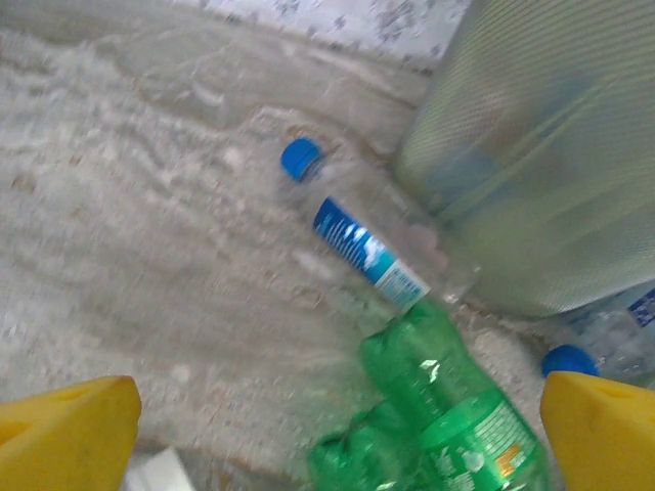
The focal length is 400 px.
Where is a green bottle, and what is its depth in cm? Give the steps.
Location: (478, 444)
Edges: (417, 441), (497, 386)
Size in pixels = √((497 − 417)² + (441 − 386)²) = 97 px
True size ≈ 5.4 cm
Depth = focal length × true size ÷ size in pixels = 400 × 5.4 ÷ 97 = 22.3 cm
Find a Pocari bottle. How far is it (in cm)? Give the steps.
Location: (379, 230)
Edges: (290, 144), (451, 302)
Size in pixels = √((451 − 290)² + (302 − 144)²) = 226 px
True size ≈ 16.2 cm
Depth = focal length × true size ÷ size in pixels = 400 × 16.2 ÷ 226 = 28.7 cm
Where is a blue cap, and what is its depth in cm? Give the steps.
Location: (301, 152)
Edges: (287, 170), (312, 141)
Size in pixels = √((312 − 287)² + (170 − 141)²) = 38 px
True size ≈ 3.0 cm
Depth = focal length × true size ÷ size in pixels = 400 × 3.0 ÷ 38 = 31.6 cm
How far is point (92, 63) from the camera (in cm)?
32.8
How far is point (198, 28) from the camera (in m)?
0.39
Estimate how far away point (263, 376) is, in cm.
24.7
